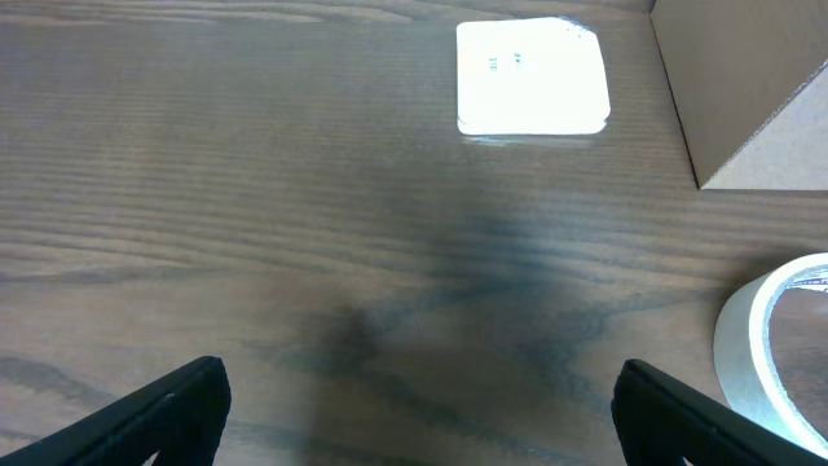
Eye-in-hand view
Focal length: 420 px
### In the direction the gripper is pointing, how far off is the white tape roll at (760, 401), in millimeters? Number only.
37

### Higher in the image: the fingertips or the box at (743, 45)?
the box at (743, 45)

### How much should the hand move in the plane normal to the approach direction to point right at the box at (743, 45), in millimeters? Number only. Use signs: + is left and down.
[-145, -66]

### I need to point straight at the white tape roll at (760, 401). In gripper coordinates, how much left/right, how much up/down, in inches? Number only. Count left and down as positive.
[-4.9, 1.8]

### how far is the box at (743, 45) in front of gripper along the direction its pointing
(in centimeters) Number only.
13.1

